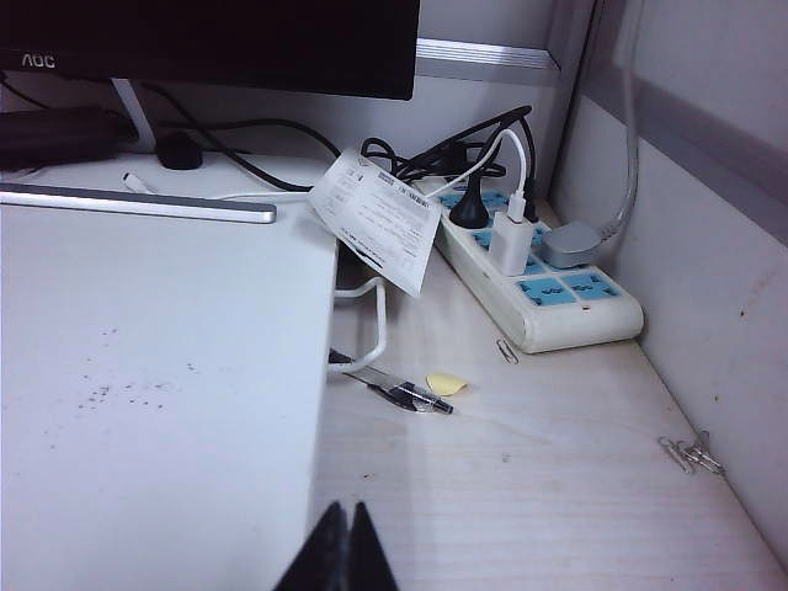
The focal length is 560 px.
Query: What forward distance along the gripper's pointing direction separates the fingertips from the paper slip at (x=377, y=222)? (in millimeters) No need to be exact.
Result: The approach-axis offset between the TCP and the paper slip at (x=377, y=222) is 341 mm.
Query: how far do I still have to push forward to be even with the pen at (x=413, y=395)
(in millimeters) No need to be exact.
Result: The axial distance from the jaws to the pen at (x=413, y=395) is 210 mm.
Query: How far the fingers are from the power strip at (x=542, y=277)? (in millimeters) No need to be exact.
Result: Distance from the claw tips to the power strip at (x=542, y=277) is estimated at 360 mm.
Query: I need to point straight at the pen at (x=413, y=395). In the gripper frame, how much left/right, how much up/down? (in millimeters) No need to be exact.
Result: To line the gripper up with the pen at (x=413, y=395) in its own frame, it should move 12 mm to the right and 162 mm down.
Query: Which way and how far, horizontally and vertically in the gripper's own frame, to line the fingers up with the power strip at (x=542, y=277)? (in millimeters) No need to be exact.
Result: To center the power strip at (x=542, y=277) on the tool axis, the gripper moves 112 mm to the right and 134 mm down.
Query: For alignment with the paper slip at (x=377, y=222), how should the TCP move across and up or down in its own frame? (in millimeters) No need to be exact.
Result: The alignment correction needed for the paper slip at (x=377, y=222) in the gripper frame is 17 mm to the left and 100 mm down.
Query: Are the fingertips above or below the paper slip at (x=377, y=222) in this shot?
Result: The fingertips appear below the paper slip at (x=377, y=222) in the shot.
